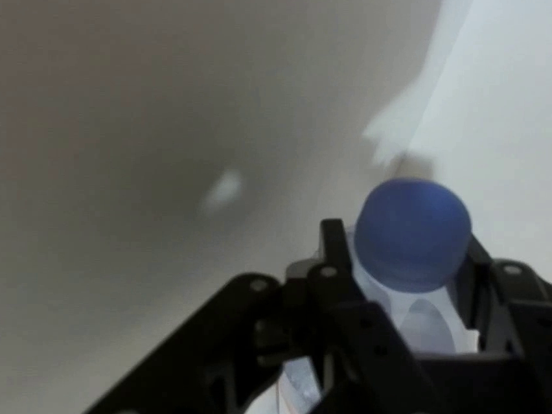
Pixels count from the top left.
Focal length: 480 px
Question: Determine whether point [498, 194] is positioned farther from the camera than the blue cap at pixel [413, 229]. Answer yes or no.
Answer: yes

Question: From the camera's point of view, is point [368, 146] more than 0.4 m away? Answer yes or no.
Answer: no

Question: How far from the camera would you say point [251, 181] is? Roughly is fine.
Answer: I'd say 15 cm.

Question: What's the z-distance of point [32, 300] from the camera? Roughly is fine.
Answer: Around 10 cm.

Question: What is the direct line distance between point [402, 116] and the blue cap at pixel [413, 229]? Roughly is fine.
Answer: Close to 12 cm.

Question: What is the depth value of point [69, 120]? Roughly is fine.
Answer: Point [69, 120] sits about 8 cm away.

